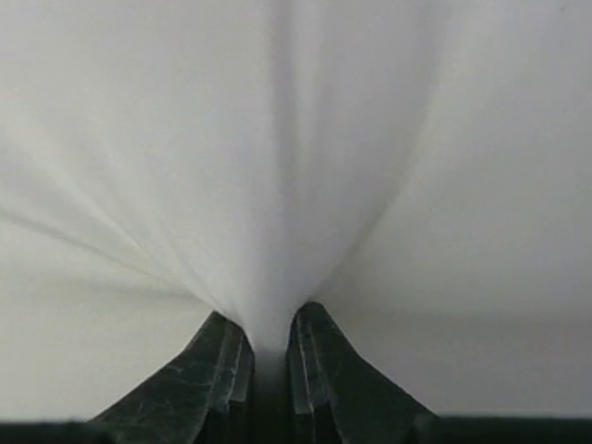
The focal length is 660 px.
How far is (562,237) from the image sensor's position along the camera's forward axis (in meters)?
0.16

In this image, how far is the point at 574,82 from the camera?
16.0cm

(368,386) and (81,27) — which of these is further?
(81,27)

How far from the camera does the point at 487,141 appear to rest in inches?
6.42

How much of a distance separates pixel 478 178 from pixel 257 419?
0.277 feet

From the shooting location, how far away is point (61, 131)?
0.565ft

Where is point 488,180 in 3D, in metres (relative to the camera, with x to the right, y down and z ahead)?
(0.047, -0.010, 0.163)

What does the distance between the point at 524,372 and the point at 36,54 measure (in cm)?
15.3

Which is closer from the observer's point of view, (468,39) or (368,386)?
(368,386)

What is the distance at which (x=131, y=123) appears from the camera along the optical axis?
0.17 metres

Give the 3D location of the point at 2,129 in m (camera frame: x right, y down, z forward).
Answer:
(-0.080, -0.025, 0.177)

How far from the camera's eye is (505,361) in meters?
0.17

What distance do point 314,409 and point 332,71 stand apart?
0.332 ft

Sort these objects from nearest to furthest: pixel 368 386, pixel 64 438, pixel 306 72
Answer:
pixel 64 438 < pixel 368 386 < pixel 306 72

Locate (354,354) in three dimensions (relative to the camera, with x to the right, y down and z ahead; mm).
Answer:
(9, 21, 104)

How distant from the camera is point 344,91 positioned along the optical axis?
0.537 ft

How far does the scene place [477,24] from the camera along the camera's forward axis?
16.3cm

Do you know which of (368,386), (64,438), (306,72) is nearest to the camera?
(64,438)

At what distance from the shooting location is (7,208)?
176 millimetres

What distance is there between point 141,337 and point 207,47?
7.6 cm

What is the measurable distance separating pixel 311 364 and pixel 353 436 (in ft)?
0.09

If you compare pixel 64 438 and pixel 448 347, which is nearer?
pixel 64 438

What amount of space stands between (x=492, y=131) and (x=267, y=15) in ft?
0.20
